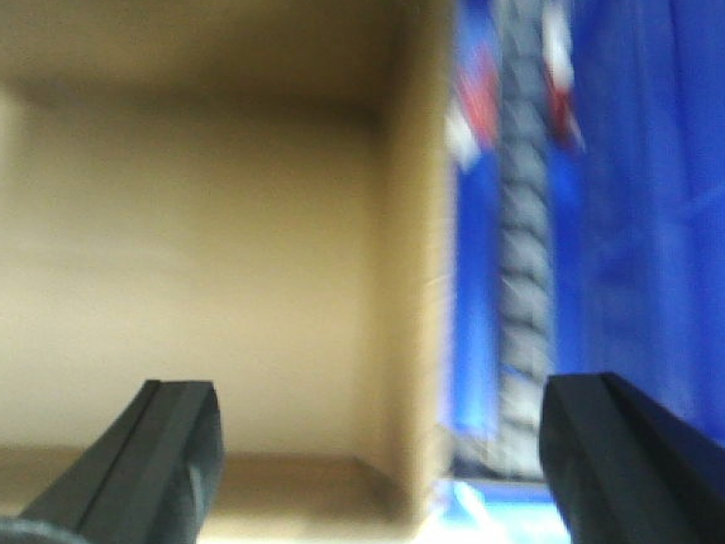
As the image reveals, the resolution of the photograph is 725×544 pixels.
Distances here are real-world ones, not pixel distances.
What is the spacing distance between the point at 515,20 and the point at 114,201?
13.41 inches

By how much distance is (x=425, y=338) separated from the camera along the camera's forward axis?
24.3cm

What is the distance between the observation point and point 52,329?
1.260ft

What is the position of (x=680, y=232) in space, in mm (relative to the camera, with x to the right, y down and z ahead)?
(159, -20, 308)

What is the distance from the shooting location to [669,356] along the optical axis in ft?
0.97

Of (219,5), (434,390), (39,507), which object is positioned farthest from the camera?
(219,5)

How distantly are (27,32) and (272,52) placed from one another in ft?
0.48

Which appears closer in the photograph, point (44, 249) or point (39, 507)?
point (39, 507)

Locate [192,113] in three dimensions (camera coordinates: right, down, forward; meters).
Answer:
(-0.121, -0.113, 0.438)

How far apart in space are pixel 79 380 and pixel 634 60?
38.8 centimetres

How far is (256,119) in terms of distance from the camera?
1.449 feet

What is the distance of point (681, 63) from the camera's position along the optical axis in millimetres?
342

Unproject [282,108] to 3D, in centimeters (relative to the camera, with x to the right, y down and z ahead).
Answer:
(-5.8, -12.0, 44.6)

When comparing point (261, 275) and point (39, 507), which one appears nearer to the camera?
point (39, 507)

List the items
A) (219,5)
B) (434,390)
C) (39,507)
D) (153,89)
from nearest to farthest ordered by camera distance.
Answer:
(39,507) → (434,390) → (219,5) → (153,89)

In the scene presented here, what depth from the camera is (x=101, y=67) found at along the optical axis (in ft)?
1.34

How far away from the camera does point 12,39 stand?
0.38 metres

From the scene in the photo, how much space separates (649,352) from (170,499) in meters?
0.28

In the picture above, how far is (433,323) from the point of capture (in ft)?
0.78

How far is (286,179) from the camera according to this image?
0.43 metres

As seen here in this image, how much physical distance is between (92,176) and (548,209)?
0.32m

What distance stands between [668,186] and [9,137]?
41.5cm

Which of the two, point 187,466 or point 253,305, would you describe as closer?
point 187,466
